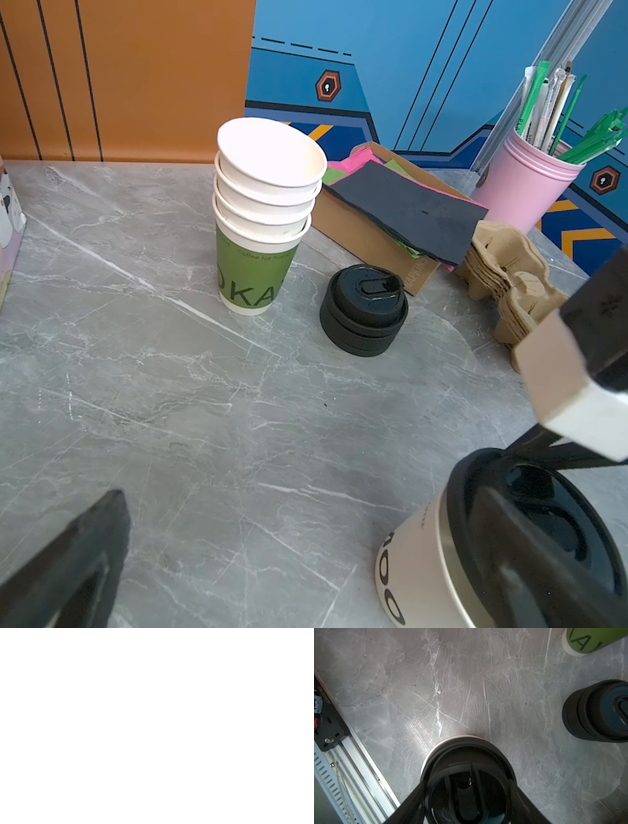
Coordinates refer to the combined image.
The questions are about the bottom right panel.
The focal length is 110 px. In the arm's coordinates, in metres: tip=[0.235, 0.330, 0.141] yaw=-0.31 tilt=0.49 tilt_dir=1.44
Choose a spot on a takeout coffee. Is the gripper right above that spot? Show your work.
Takeout coffee: at (467, 754)
Spot straight below the gripper: (466, 785)
Error right in the picture: about 0.002 m
Error up in the picture: about 0.027 m
Picture right, in the arm's axes = (cos(yaw), sin(yaw)) = (cos(-0.31), sin(-0.31)) = (0.952, -0.305)
Picture up, in the arm's axes = (-sin(yaw), cos(yaw)) = (0.305, 0.952)
Move = error right * picture right + error up * picture up = 0.002 * (0.952, -0.305) + 0.027 * (0.305, 0.952) = (0.010, 0.025) m
Target = tip + move = (0.235, 0.330) + (0.010, 0.025) = (0.245, 0.355) m
Length of the move = sqrt(0.010^2 + 0.025^2) = 0.027 m
Lined up (within 0.02 m)? 0.027 >= 0.02, so no
